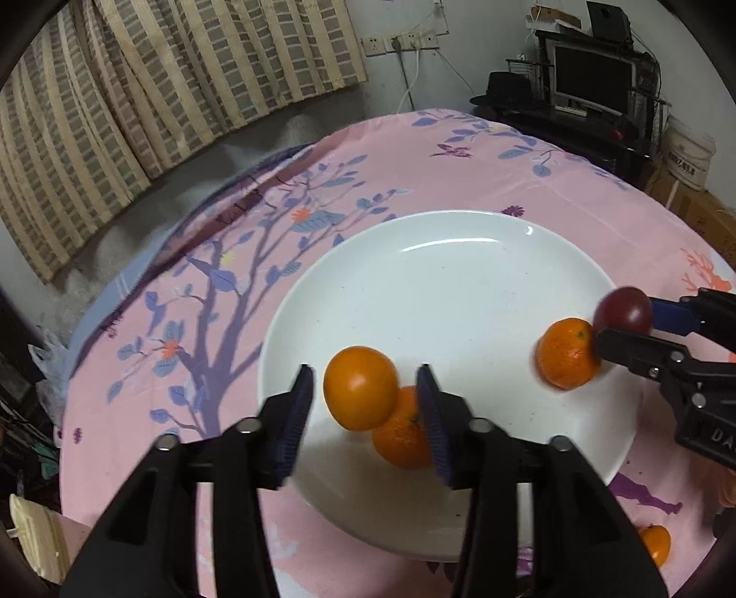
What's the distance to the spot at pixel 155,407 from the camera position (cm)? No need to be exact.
Maybe 21cm.
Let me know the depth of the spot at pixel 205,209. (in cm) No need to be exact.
The camera is 37cm from the spot at pixel 205,209.
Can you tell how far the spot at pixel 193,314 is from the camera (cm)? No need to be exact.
The spot at pixel 193,314 sits about 28cm away.
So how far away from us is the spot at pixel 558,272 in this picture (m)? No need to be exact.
It's roughly 0.19m from the lens.
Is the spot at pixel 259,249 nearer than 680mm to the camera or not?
Yes
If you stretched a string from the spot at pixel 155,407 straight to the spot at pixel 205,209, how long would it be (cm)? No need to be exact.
Around 30cm, point to point.
